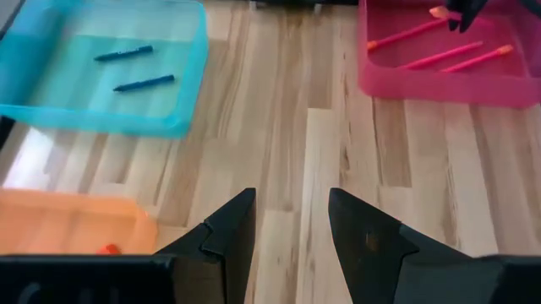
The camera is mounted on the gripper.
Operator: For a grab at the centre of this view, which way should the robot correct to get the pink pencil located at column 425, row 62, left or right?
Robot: right
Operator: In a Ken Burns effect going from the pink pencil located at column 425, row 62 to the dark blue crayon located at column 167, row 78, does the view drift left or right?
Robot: left
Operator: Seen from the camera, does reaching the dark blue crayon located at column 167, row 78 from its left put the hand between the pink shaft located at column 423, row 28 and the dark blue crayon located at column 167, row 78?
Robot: no
